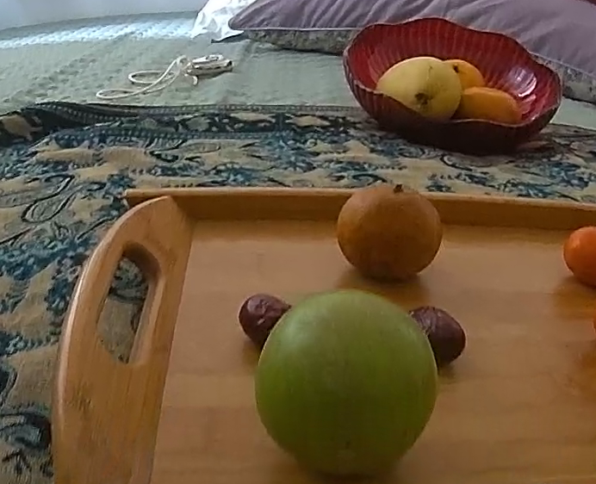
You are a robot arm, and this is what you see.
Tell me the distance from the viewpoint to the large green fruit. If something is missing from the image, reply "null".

Roughly 17.9 centimeters from the viewpoint.

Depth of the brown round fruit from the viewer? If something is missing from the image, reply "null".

It's about 30.2 centimeters away.

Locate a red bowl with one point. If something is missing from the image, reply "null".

x=430, y=133

